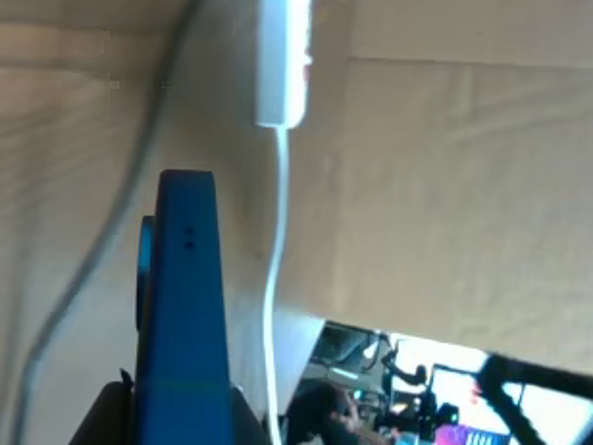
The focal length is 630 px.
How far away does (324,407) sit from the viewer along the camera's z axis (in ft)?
7.095

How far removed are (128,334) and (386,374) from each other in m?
2.283

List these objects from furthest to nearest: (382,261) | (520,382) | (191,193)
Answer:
1. (382,261)
2. (520,382)
3. (191,193)

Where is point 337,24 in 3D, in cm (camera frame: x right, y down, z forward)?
(4.6, -23.6, 75.5)

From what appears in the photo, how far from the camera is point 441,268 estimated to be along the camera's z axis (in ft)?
3.117

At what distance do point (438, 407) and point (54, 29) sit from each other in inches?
92.19

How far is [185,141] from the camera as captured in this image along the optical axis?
35.2 cm

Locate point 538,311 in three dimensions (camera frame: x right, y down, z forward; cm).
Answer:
(32.1, 11.9, 93.2)

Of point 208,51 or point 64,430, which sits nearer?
point 64,430

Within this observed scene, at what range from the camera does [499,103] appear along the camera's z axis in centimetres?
84.6

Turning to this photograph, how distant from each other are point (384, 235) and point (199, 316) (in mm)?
881

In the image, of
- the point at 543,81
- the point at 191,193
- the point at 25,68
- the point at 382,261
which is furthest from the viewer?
the point at 382,261

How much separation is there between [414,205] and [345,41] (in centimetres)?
25.2

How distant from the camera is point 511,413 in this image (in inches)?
12.16

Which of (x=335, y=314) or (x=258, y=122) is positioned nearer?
(x=258, y=122)

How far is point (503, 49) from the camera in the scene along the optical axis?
0.821 metres

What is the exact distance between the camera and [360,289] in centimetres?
99.8

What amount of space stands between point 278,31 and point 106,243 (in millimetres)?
237

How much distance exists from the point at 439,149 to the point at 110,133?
0.682m

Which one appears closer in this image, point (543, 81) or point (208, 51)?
point (208, 51)

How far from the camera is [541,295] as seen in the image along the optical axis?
923 mm

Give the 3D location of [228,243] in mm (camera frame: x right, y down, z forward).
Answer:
(-51, 15, 453)

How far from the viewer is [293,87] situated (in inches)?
18.74
